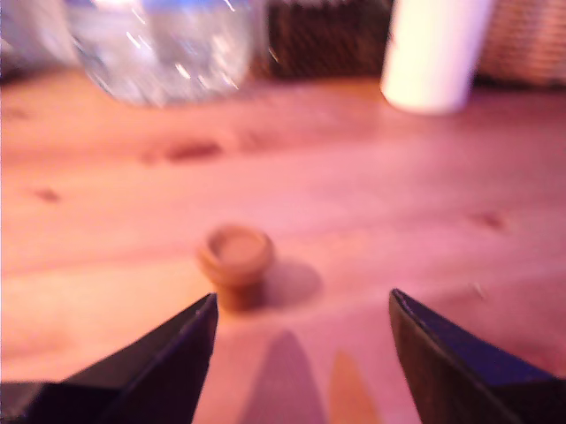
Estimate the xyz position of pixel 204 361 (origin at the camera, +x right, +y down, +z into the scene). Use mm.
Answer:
(-23, 44, 118)

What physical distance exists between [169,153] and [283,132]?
0.267 feet

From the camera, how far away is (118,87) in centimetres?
34.2

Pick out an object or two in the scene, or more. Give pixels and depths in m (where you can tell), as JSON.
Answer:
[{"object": "desk", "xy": [398, 230], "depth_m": 0.207}, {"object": "brown coffee capsule", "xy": [234, 261]}]

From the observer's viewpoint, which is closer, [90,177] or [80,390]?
[80,390]

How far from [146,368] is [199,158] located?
190mm

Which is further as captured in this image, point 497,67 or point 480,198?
point 497,67

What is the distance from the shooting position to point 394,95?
0.338 m

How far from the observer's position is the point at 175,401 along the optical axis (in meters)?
0.099

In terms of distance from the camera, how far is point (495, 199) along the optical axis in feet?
0.747

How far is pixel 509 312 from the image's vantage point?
16.8 cm

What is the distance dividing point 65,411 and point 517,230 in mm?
214

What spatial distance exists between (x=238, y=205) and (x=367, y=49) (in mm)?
245

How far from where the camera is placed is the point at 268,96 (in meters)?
0.343

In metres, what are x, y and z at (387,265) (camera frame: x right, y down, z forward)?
(0.050, 0.025, 0.189)

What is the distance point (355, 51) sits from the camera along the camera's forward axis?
1.264 ft

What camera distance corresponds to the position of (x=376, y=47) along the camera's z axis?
0.382 meters

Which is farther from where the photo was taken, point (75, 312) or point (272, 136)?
point (272, 136)
